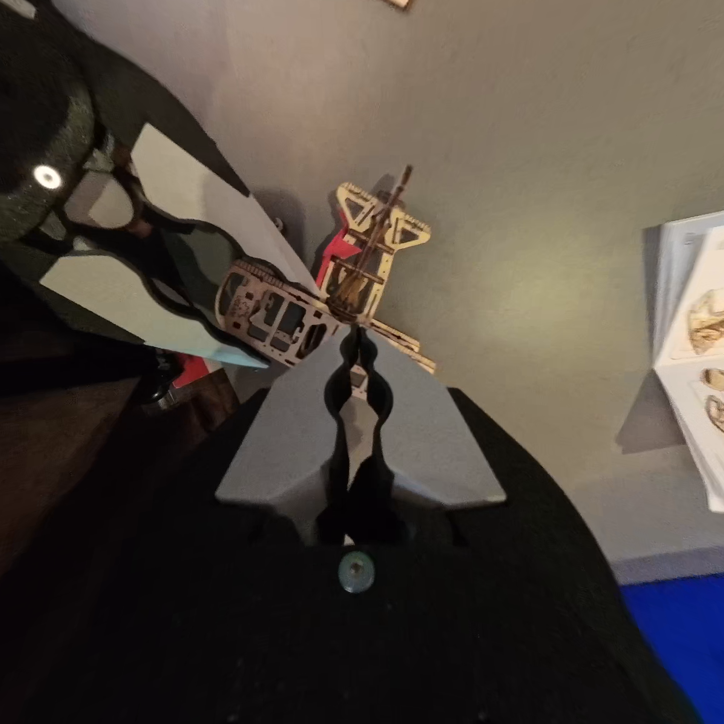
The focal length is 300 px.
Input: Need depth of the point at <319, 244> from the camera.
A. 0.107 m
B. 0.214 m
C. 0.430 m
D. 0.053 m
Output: B
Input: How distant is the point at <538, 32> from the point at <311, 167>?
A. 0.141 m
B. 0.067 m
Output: A
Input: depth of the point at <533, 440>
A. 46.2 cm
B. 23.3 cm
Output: B
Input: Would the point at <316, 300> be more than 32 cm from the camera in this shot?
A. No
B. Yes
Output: A
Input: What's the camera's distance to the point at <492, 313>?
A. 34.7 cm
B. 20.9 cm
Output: B
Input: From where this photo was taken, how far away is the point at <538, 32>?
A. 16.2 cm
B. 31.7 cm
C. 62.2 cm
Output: A
